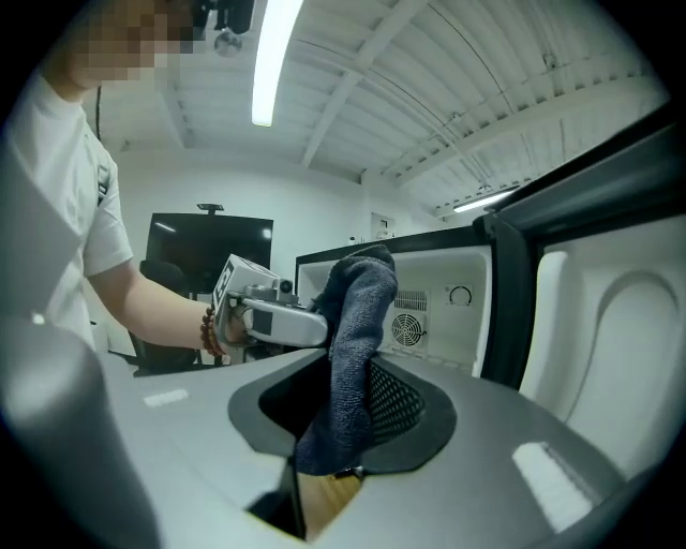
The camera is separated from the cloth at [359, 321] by 4 inches.
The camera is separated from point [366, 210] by 90 inches.
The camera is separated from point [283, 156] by 74 inches.
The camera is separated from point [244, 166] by 64 inches.
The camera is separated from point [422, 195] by 118 inches.
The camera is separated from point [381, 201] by 95 inches.
